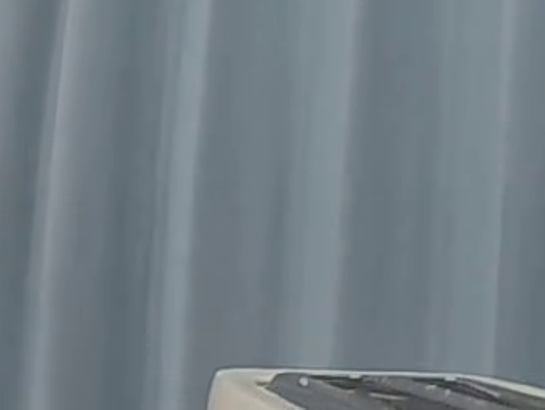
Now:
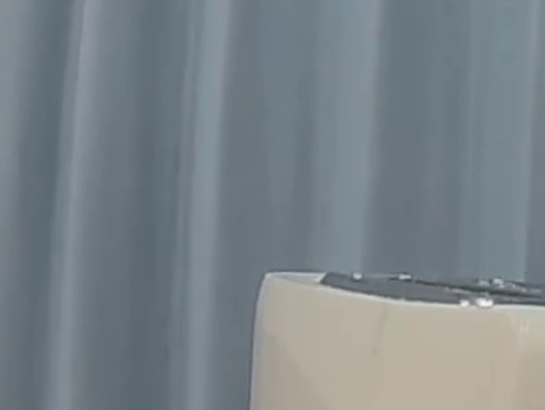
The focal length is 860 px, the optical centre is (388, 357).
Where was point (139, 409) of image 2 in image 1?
out of view
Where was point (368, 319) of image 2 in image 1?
out of view
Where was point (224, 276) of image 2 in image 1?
[195, 344]
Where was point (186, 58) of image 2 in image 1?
[160, 123]
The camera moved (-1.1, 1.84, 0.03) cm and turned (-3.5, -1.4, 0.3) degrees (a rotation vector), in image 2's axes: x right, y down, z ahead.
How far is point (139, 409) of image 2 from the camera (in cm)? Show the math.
In image 1: out of view, so can't triangulate
Depth: about 112.6 cm
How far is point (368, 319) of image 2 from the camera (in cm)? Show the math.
In image 1: out of view, so can't triangulate
Depth: about 21.1 cm
